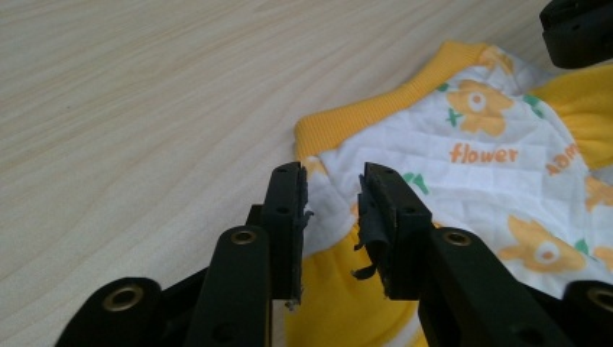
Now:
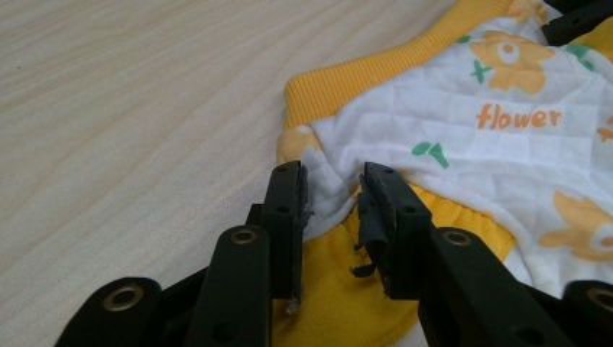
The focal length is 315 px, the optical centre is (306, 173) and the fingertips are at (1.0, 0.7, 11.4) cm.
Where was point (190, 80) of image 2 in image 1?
[212, 118]
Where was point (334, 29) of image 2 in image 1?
[333, 74]
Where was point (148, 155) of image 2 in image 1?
[178, 182]
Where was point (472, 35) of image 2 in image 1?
[449, 83]
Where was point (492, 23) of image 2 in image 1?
[467, 72]
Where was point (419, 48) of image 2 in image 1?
[406, 93]
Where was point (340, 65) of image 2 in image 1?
[341, 108]
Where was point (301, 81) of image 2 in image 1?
[309, 120]
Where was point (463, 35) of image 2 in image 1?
[442, 83]
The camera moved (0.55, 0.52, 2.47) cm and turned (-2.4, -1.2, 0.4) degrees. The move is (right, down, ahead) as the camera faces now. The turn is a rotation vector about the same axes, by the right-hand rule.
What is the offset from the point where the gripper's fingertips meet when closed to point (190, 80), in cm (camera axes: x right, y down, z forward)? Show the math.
Same point in image 1: (212, 118)
Lens distortion: small
With the camera's turn undone = (212, 118) rotated by (2.4, 1.2, -0.4) degrees = (218, 105)
Disparity in x = 218 - 190 = 28 px
Pixels from centre = 218 - 306 = -88 px
Depth = (focal length * move right - pixels from centre * move ahead) / disparity = (315 * 0.55 - (-88) * 2.47) / 28 = (173.25 - (-217.36)) / 28 = 390.61 / 28 = 14.0 cm
Right of the camera = (x - centre x) * depth / focal length = (190 - 306) * 14.0 / 315 = -5.2 cm
Down from the camera = (y - centre y) * depth / focal length = (80 - 173) * 14.0 / 315 = -4.1 cm
Offset = (right, down, depth) - fingertips = (-5.2, -4.1, 14.0) - (1.0, 0.7, 11.4) = (-6.2, -4.8, 2.6) cm
Between the fingers? no
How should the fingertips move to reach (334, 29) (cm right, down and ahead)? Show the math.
Same point in image 1: (333, 74)
Lens distortion: small
With the camera's turn undone = (333, 74) rotated by (2.4, 1.2, -0.4) degrees = (339, 59)
Disparity in y = 59 - 29 = 30 px
Pixels from centre = 59 - 173 = -114 px
Depth = (focal length * move down - pixels from centre * move ahead) / disparity = (315 * 0.52 - (-114) * 2.47) / 30 = (163.8 - (-281.58)) / 30 = 445.38 / 30 = 14.8 cm
Right of the camera = (x - centre x) * depth / focal length = (334 - 306) * 14.8 / 315 = 1.3 cm
Down from the camera = (y - centre y) * depth / focal length = (29 - 173) * 14.8 / 315 = -6.8 cm
Offset = (right, down, depth) - fingertips = (1.3, -6.8, 14.8) - (1.0, 0.7, 11.4) = (0.3, -7.5, 3.4) cm
Between the fingers? no
